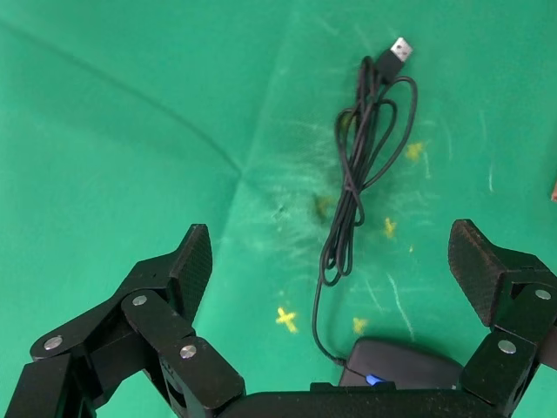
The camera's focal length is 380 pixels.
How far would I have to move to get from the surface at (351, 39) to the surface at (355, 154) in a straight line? The distance is about 7.9 centimetres.
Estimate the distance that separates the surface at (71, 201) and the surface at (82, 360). Roughly 18.8 centimetres in a straight line.
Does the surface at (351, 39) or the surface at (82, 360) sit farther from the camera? The surface at (351, 39), I'd say.
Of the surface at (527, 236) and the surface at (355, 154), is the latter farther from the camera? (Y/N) N
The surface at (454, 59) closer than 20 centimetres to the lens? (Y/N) N
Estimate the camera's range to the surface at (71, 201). Roughly 25.2 centimetres.
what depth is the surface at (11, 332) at Roughly 26.1 centimetres.
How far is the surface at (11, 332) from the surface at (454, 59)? Estimated: 36.0 centimetres.
